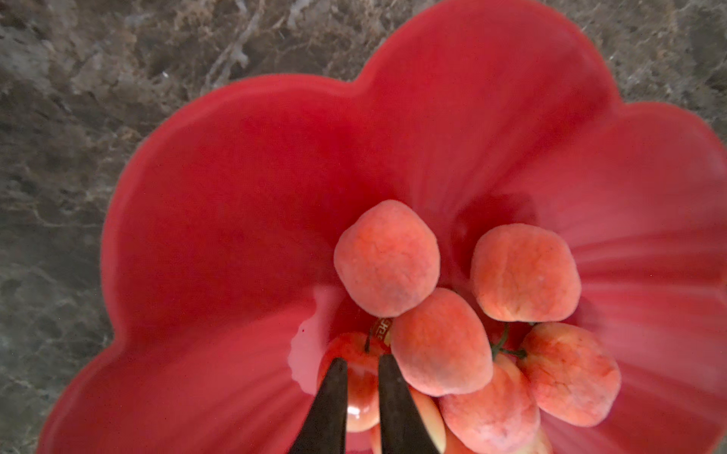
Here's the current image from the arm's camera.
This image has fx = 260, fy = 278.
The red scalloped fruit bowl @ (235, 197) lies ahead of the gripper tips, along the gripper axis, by nine millimetres.
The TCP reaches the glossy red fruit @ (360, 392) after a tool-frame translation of one millimetre to the left, eighteen millimetres down and four millimetres forward.
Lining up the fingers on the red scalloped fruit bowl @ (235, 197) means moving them thirty-eight millimetres to the left and sixty-one millimetres up.
